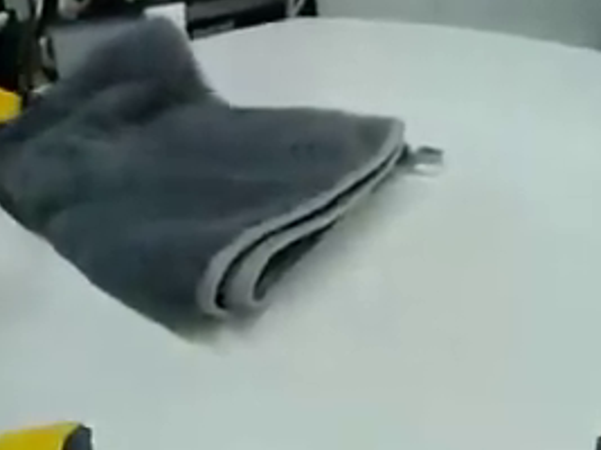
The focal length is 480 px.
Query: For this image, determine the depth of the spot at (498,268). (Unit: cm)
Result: 20.7 cm.
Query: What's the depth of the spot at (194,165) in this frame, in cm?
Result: 26.1 cm.
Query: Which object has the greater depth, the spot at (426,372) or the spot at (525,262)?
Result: The spot at (525,262).
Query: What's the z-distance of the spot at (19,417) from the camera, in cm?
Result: 14.6 cm.
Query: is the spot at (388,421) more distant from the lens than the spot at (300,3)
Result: No.
